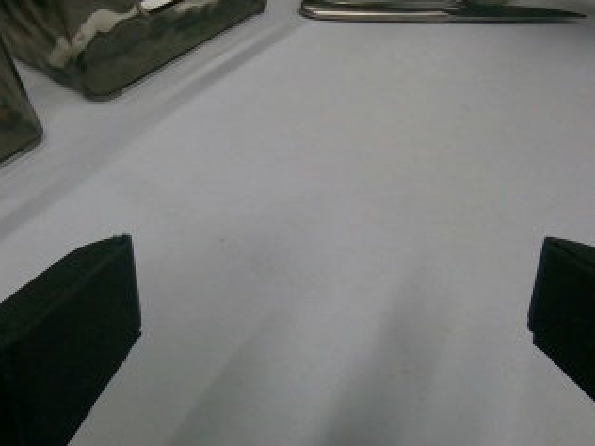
8 cm: is point [262, 196] farther than that from the camera? Format: JSON

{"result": true}

Determine whether point [439, 172] is located at a distance greater than 10 cm from the camera. Format: JSON

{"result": true}

What is the Euclidean distance between point [292, 66] and point [262, 196] in cm? Format: JSON

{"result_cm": 10.7}

Range to point [577, 143] in cm? Format: JSON

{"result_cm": 22.8}

please estimate depth for point [292, 66]
Measure in cm. Format: JSON

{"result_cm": 24.3}

Between point [386, 360] and point [149, 70], how much farther out is the latter in cm? Format: JSON

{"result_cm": 8.1}

